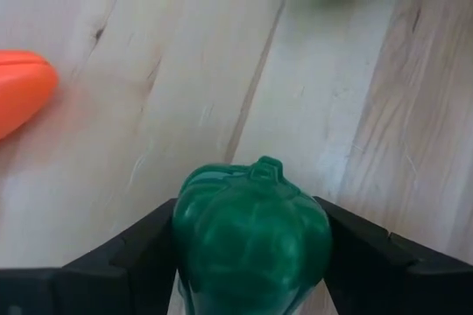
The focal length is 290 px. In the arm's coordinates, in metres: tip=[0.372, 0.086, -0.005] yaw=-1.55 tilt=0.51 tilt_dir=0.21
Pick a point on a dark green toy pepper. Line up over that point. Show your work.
Dark green toy pepper: at (251, 236)
Going straight down, the gripper lands at: (244, 207)
Gap right in the image ≈ 0.003 m
Gap up in the image ≈ -0.006 m
Image right, in the arm's axes = (cos(yaw), sin(yaw)) = (cos(-1.55), sin(-1.55)) = (0.021, -1.000)
Image up, in the arm's axes = (-sin(yaw), cos(yaw)) = (1.000, 0.021)
Move = gap right × image right + gap up × image up = 0.003 × (0.021, -1.000) + (-0.006) × (1.000, 0.021) = (-0.006, -0.003) m
Target = tip + move = (0.372, 0.086) + (-0.006, -0.003) = (0.366, 0.083) m
Length of the move = √((-0.006)² + (-0.003)²) = 0.007 m
Lined up already (within 0.02 m)? 0.007 < 0.02, so yes
